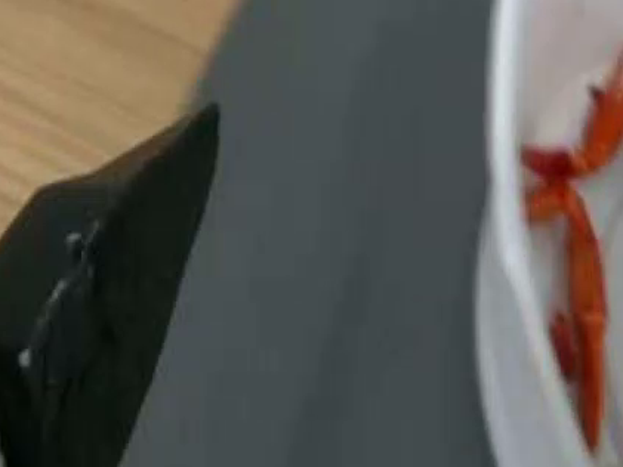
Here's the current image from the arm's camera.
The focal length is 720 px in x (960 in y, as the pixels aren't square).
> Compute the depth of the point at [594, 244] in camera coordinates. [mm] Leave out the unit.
236
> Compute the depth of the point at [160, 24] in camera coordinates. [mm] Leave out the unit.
283
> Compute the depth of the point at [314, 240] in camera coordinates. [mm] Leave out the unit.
257
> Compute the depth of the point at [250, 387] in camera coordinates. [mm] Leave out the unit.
239
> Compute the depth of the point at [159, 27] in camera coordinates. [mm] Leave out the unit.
283
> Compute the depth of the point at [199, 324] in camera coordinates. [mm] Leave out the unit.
245
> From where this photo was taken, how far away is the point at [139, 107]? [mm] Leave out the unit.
271
